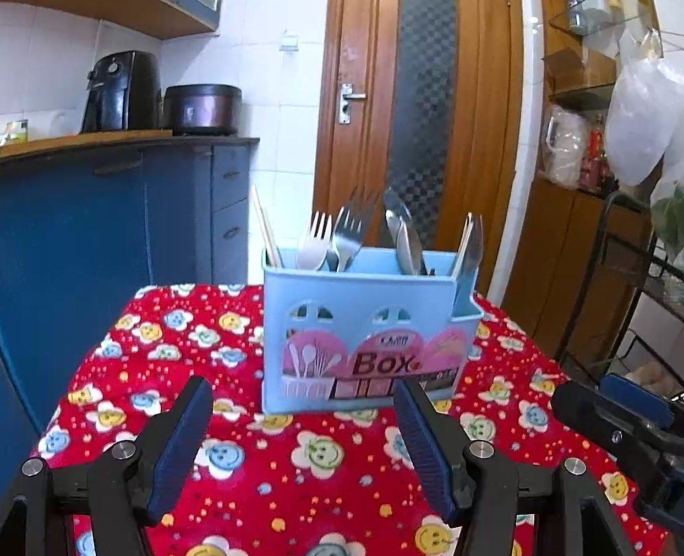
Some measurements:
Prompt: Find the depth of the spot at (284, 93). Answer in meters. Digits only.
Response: 1.29

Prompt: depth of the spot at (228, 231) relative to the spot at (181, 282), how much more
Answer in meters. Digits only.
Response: 0.33

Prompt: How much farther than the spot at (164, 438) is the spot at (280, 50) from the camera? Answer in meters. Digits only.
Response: 1.14

